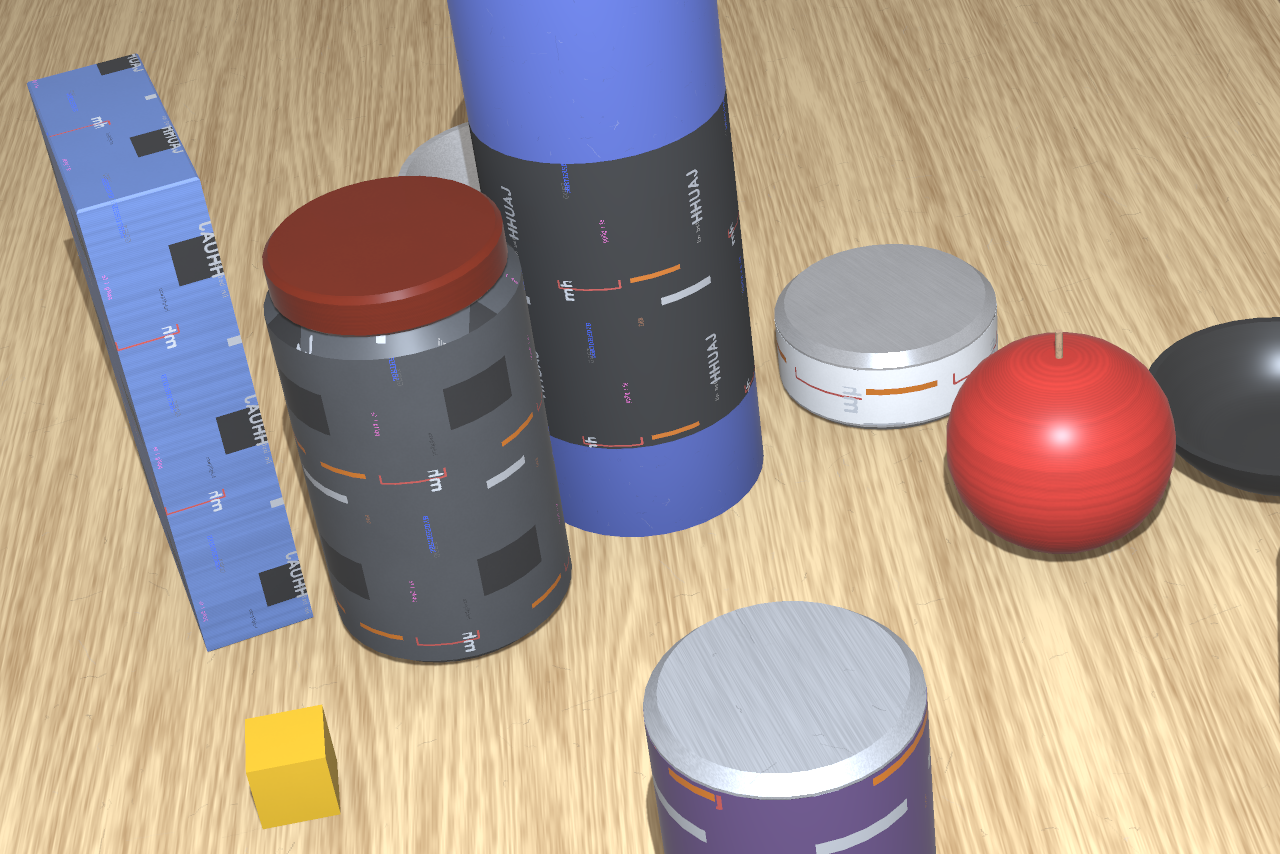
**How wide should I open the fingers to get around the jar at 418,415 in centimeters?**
approximately 8.2 cm

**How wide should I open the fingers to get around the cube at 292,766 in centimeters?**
approximately 2.8 cm

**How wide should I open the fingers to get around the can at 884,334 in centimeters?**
approximately 8.3 cm

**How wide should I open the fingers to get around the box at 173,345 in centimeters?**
approximately 4.1 cm

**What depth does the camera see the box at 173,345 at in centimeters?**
approximately 73.0 cm

